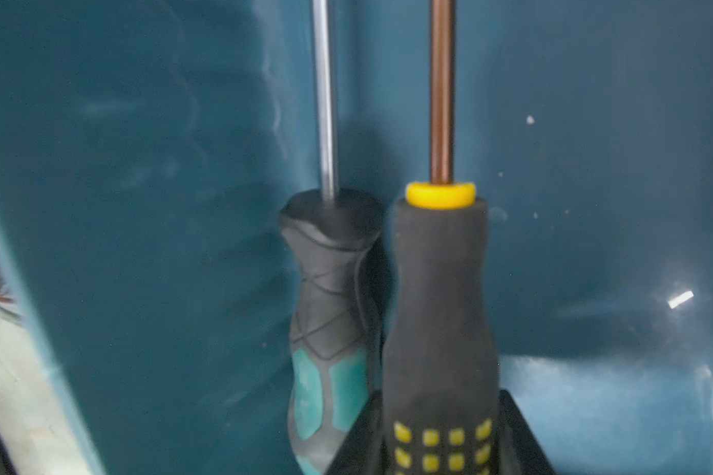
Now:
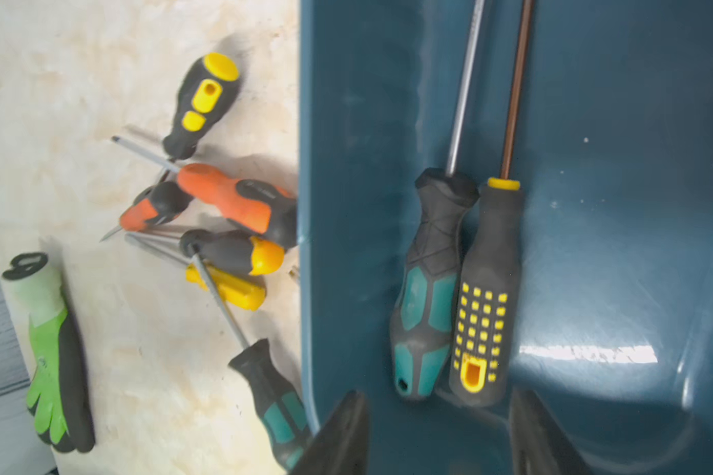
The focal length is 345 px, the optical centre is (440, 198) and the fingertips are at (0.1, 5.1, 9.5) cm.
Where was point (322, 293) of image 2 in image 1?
[129, 437]
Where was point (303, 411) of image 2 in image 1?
out of view
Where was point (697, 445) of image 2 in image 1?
out of view
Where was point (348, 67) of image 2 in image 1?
[74, 52]
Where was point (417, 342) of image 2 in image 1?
[323, 454]
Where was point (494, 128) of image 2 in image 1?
[404, 110]
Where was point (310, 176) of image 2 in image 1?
[18, 264]
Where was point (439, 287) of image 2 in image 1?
[339, 376]
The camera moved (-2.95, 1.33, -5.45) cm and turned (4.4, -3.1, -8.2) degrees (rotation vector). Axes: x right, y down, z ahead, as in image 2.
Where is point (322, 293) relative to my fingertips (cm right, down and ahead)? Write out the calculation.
Match in image 1: (129, 437)
Lens distortion: small
With the camera's turn undone = (129, 437) rotated by (-4.4, 3.1, 8.2) degrees = (114, 418)
Shift in x = 114 - 322 = -208 px
Pixels from centre = 114 - 440 = -326 px
Depth = (focal length * move right - pixels from centre * move ahead) / shift = (345 * (-2.95) - (-326) * (-5.45)) / (-208) = (-1017.75 - 1776.7) / (-208) = -2794.45 / (-208) = 13.4 cm
Right of the camera: about -4.6 cm
Down from the camera: about 3.5 cm
Offset = (right, down, depth) - fingertips = (-4.6, 3.5, 13.4) - (0.1, 5.1, 9.5) = (-4.7, -1.6, 3.9) cm
Between the fingers? no
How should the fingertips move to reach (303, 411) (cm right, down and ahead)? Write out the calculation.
Match in image 1: out of view, so can't triangulate
Estimated depth: about 22.6 cm
Right of the camera: about -9.0 cm
Down from the camera: about 13.0 cm
Offset = (right, down, depth) - fingertips = (-9.0, 13.0, 22.6) - (0.1, 5.1, 9.5) = (-9.1, 7.9, 13.1) cm
Between the fingers? no
